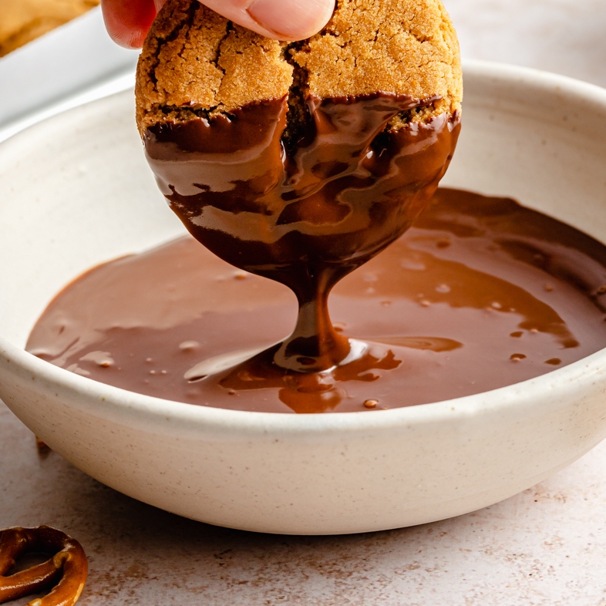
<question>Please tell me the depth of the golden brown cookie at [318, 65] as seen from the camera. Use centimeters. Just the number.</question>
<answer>36.1</answer>
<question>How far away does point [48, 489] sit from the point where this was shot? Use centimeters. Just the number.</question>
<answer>38.2</answer>
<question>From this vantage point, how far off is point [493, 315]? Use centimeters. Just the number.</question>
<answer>39.0</answer>
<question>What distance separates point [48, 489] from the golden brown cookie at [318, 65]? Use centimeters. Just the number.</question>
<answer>9.2</answer>
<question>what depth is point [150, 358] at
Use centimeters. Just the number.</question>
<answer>38.3</answer>
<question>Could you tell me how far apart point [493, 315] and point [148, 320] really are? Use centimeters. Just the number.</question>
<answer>6.4</answer>
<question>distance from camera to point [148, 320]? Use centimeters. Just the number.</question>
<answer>39.7</answer>
